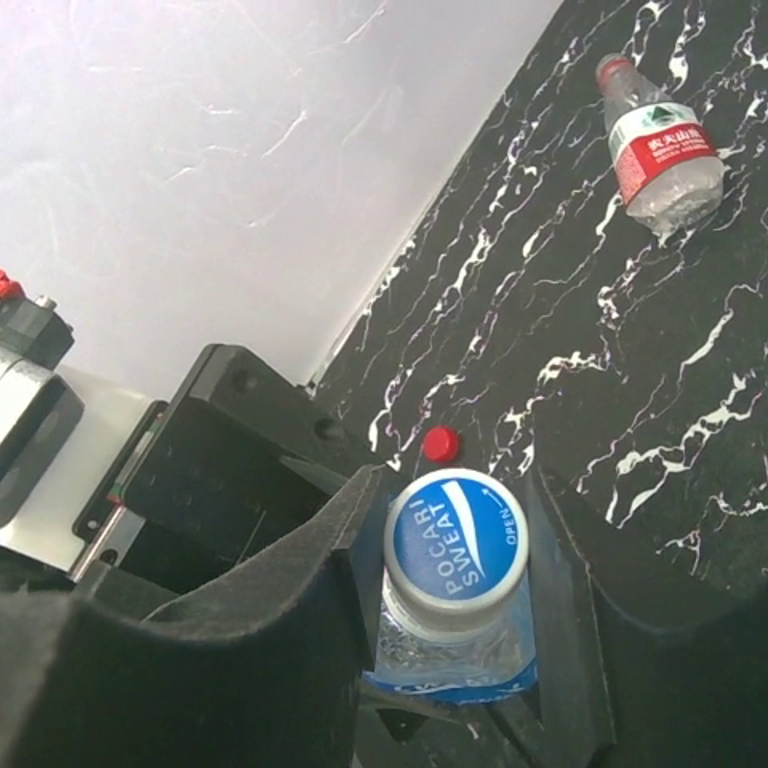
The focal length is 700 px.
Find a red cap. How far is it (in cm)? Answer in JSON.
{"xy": [440, 444], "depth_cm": 60.7}
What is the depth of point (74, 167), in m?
0.581
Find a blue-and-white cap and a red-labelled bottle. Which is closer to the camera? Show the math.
Blue-and-white cap: pixel (455, 544), depth ~ 13.4 cm
Red-labelled bottle: pixel (668, 164), depth ~ 49.6 cm
Compare the depths: 13.4 < 49.6
Closer to the camera: blue-and-white cap
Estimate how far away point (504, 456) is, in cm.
57.5
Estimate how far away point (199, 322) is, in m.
0.719
